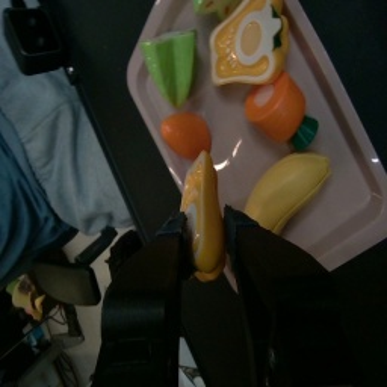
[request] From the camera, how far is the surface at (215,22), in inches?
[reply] 7.7 in
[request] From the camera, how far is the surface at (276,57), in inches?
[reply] 6.1 in
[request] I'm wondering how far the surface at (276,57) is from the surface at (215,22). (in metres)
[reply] 0.068 m
